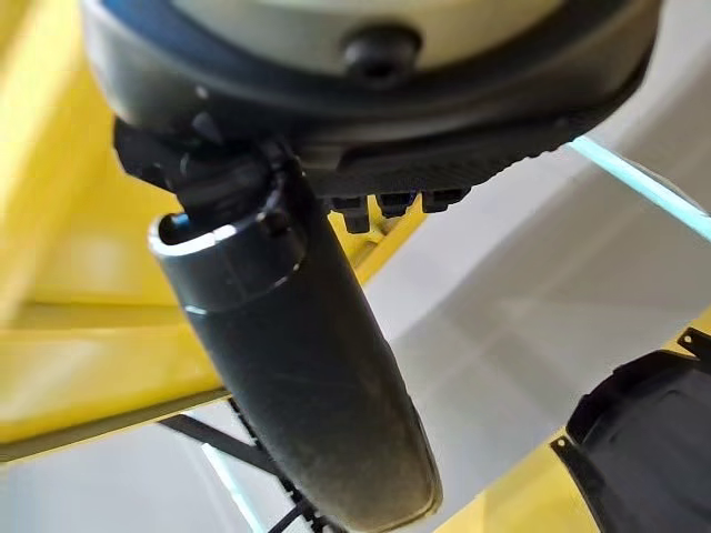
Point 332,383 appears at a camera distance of 2.5 in.
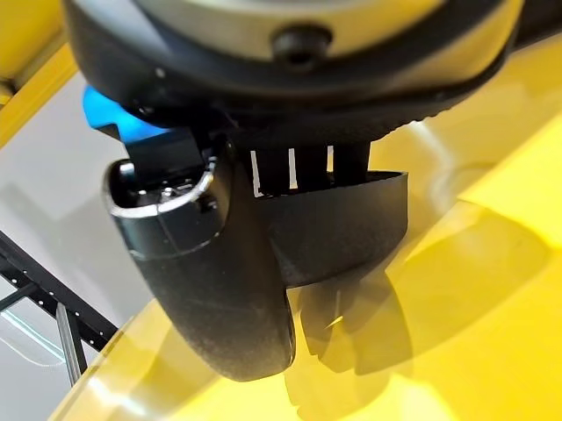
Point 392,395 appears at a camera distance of 3.2 in.
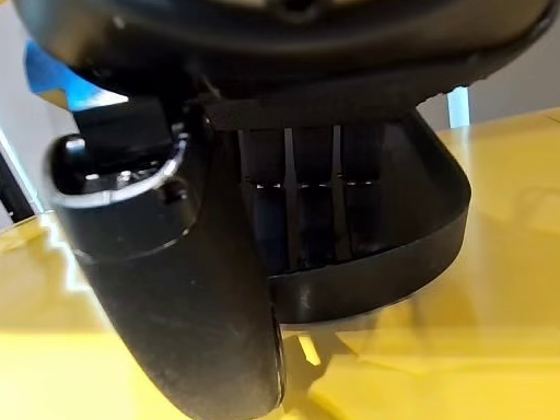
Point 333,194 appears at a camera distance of 5.7 in.
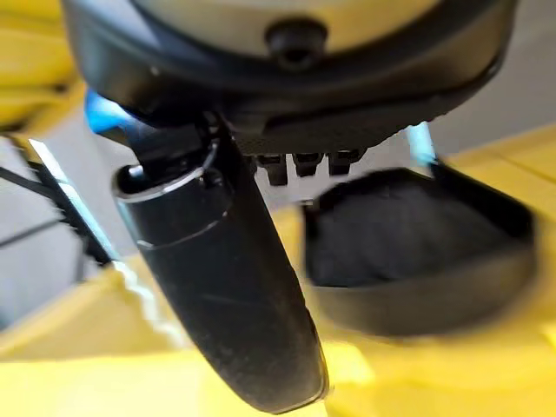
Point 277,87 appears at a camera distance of 2.0 in.
